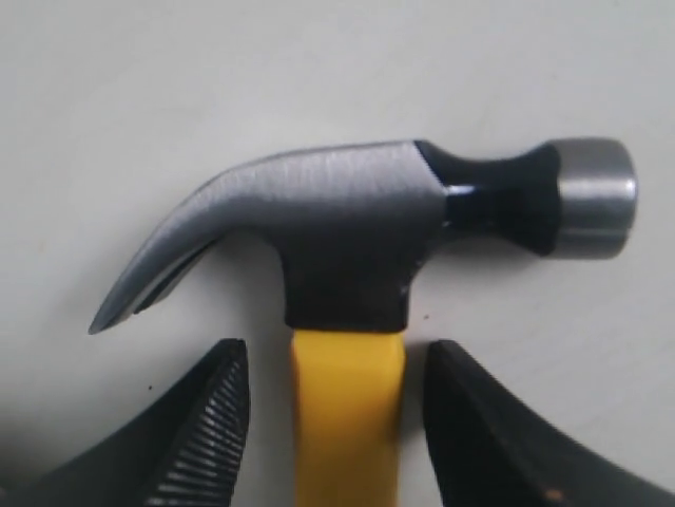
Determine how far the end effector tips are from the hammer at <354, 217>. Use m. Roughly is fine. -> 0.04 m
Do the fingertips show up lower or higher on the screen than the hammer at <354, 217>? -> lower
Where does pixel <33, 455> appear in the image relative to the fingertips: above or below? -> below
